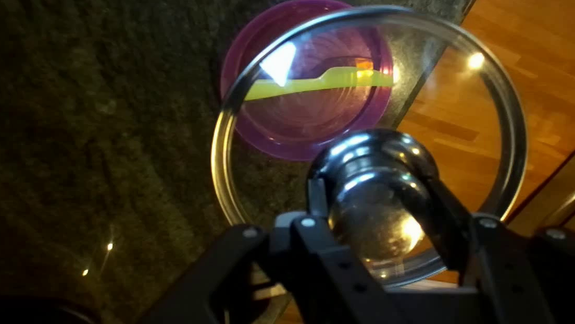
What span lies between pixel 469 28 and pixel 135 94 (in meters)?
1.323

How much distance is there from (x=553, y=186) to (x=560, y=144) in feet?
0.700

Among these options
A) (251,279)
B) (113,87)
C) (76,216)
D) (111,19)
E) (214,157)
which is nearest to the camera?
(251,279)

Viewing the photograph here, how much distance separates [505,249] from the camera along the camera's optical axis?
0.103 m

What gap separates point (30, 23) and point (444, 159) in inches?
61.36

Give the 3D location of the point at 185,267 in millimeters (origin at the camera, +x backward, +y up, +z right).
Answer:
(-567, -155, -150)

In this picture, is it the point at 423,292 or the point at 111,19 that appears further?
the point at 111,19

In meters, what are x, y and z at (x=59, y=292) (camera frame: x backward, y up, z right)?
(-0.566, -0.188, -0.328)

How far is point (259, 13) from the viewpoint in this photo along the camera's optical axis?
378 millimetres

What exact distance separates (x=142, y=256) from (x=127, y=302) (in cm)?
10.6

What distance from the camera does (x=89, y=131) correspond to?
42.6 cm

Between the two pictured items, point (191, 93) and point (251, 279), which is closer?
point (251, 279)

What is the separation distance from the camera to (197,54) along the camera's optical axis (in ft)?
1.279

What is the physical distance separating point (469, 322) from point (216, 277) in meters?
0.061

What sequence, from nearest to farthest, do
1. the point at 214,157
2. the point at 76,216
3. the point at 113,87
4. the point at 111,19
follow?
1. the point at 214,157
2. the point at 111,19
3. the point at 113,87
4. the point at 76,216

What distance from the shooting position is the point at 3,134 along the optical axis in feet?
1.368

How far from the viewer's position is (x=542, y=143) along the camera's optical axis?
5.572 feet

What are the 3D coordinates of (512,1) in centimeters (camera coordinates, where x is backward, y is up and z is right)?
(-131.6, 56.5, 79.1)

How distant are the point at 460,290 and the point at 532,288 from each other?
16 millimetres

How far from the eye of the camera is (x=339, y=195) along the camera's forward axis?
5.90 inches

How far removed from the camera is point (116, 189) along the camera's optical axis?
474 mm

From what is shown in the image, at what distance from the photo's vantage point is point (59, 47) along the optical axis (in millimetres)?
373

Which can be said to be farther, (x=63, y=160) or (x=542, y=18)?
(x=542, y=18)
